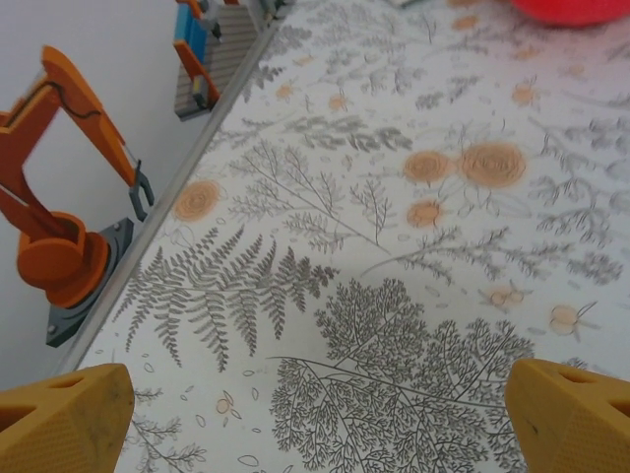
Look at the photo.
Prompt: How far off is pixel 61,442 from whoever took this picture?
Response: 7.0 centimeters from the camera.

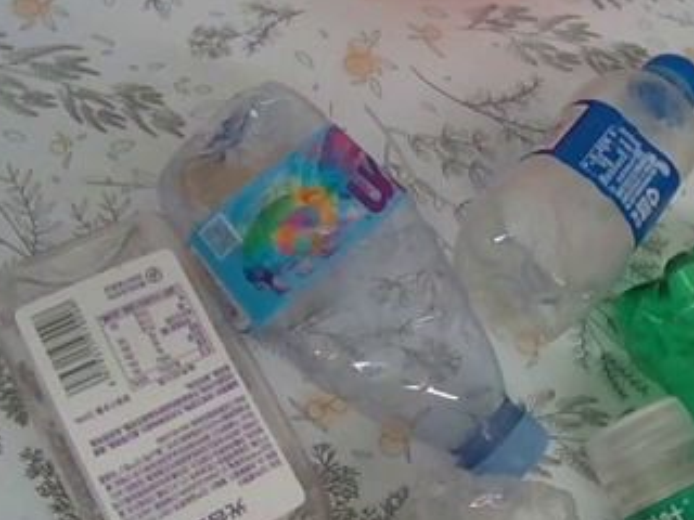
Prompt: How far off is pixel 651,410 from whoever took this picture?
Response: 30.2 centimeters from the camera.

